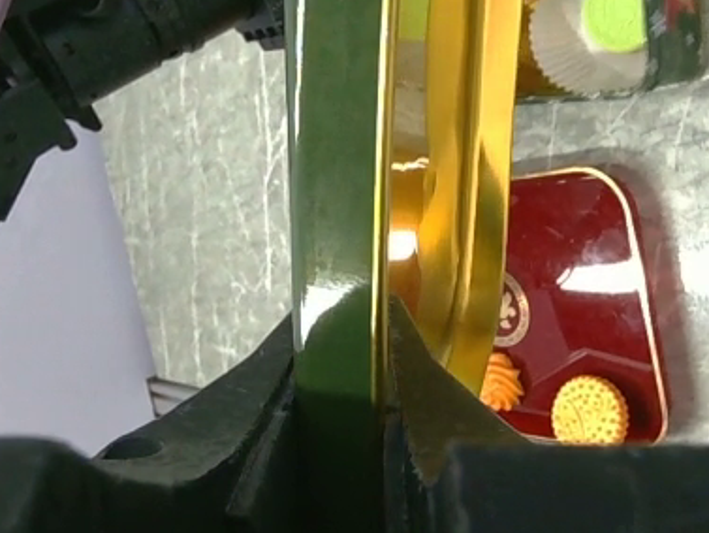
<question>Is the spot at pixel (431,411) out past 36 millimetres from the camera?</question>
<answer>yes</answer>
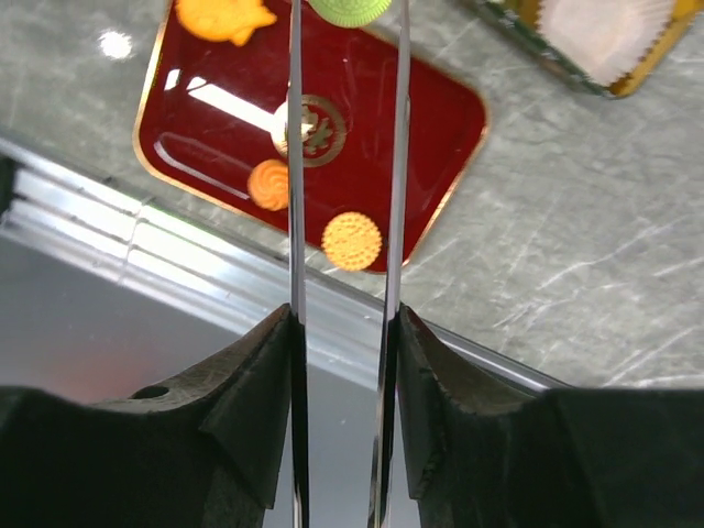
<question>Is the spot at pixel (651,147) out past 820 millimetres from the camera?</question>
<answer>no</answer>
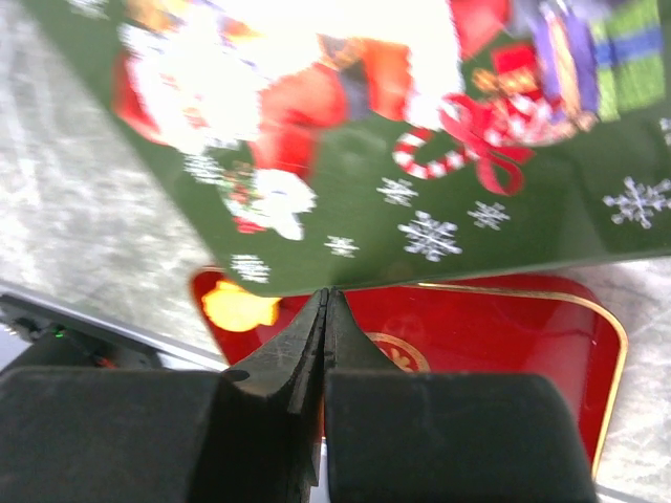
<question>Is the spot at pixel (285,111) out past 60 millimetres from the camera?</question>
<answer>yes</answer>
